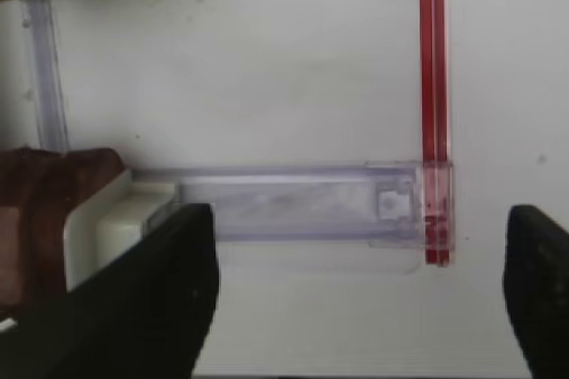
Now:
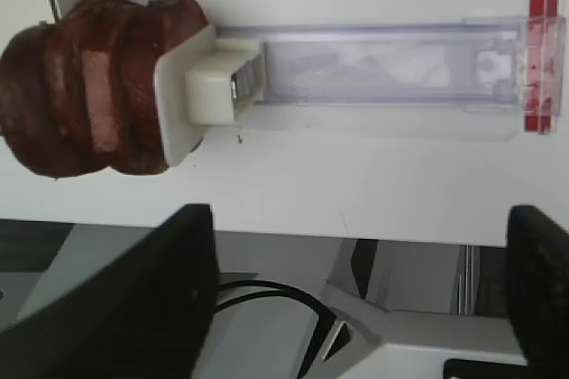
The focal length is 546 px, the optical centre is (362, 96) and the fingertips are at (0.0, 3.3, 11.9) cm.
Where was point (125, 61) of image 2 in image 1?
[36, 215]
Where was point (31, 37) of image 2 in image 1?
out of view
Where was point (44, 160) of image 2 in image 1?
out of view
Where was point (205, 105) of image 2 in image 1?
[115, 254]
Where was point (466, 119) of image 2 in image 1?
[371, 253]
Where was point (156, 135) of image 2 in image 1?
[61, 287]
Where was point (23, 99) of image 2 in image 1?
out of view
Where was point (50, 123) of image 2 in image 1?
out of view
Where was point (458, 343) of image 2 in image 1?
out of view
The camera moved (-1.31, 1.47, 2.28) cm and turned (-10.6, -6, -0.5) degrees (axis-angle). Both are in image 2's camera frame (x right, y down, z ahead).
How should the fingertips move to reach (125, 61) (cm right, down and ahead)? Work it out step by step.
Match in image 1: (36, 215)
Lens distortion: small
Without the rotation = (36, 215) rotated by (10.6, 6, 0.5) degrees = (115, 106)
Shift in y = 106 − 61 = 45 px
Pixels from centre = 106 − 96 = 10 px
Depth = (focal length × move down − pixels from centre × move ahead) ÷ shift = (546 × 1.47 − 10 × 2.28) ÷ 45 = (802.62 − 22.8) ÷ 45 = 779.82 ÷ 45 = 17.3 cm
Right of the camera = (x − centre x) × depth ÷ focal length = (125 − 362) × 17.3 ÷ 546 = -7.5 cm
Down from the camera = (y − centre y) × depth ÷ focal length = (61 − 96) × 17.3 ÷ 546 = -1.1 cm
Offset = (right, down, depth) − fingertips = (-7.5, -1.1, 17.3) − (0.0, 3.3, 11.9) = (-7.5, -4.4, 5.4) cm
Would closing now pinch that exact spot? no
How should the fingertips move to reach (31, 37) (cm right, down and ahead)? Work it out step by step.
Match in image 1: out of view, so can't triangulate
Depth ≈ 17.9 cm
Right of the camera ≈ -10.7 cm
Down from the camera ≈ -1.9 cm
Offset = (right, down, depth) − fingertips = (-10.7, -1.9, 17.9) − (0.0, 3.3, 11.9) = (-10.7, -5.2, 6.0) cm
Would closing now pinch that exact spot? no
